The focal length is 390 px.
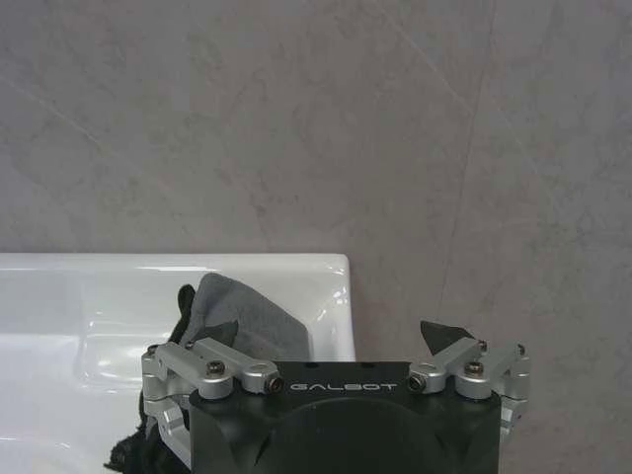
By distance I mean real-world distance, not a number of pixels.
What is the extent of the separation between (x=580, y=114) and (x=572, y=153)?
0.095 ft

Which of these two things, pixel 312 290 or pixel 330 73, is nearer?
pixel 330 73

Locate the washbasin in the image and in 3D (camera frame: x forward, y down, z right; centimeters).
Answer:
[100,297], at (31.6, 4.8, -17.3)

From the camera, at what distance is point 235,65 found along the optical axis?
26.3cm

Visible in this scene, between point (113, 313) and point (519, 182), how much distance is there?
343 millimetres

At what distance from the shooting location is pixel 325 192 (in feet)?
1.001

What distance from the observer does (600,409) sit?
0.417m

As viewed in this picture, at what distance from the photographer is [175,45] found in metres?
0.257

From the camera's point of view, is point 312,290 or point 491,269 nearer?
point 312,290

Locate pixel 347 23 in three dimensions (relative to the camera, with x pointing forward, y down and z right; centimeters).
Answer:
(25.1, -14.2, 2.4)

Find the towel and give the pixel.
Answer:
(242,318)

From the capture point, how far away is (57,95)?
27.2cm

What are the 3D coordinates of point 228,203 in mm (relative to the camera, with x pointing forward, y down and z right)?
(310, -29, -66)

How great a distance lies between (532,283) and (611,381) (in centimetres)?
16.7

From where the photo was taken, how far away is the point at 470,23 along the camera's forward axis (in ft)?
0.820

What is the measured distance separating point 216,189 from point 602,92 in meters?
0.289

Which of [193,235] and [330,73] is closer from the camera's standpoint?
[330,73]

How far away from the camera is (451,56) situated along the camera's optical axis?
259mm

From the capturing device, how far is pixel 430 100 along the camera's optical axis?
272 millimetres
